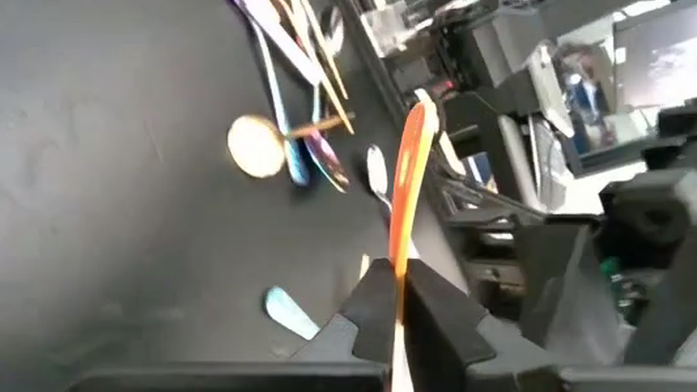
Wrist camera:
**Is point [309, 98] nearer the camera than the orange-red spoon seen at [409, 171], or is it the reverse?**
The orange-red spoon seen at [409, 171], I think.

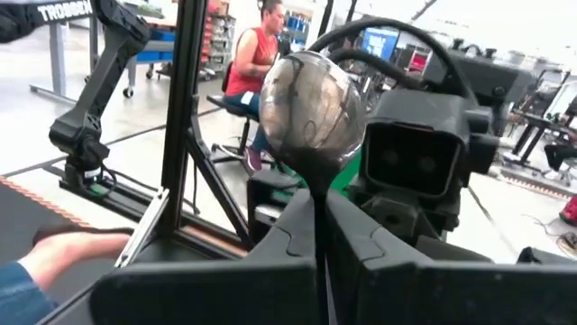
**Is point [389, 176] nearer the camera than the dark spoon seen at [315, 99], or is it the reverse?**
The dark spoon seen at [315, 99], I think.

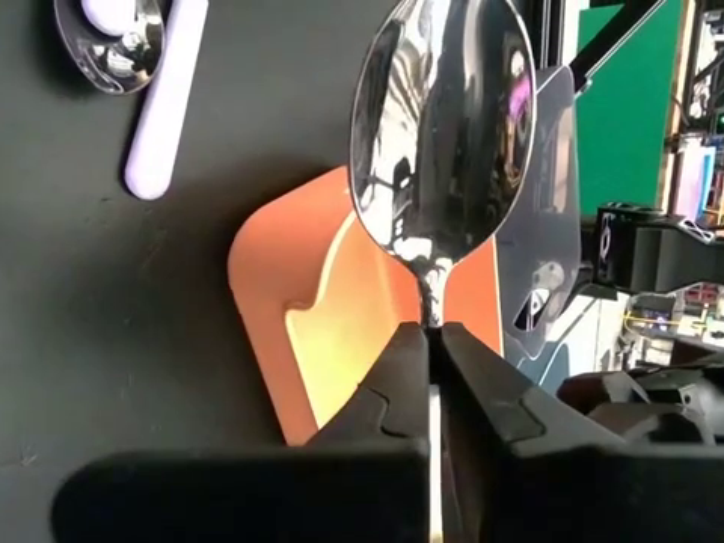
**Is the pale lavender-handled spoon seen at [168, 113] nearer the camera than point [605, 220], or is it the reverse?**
The pale lavender-handled spoon seen at [168, 113], I think.

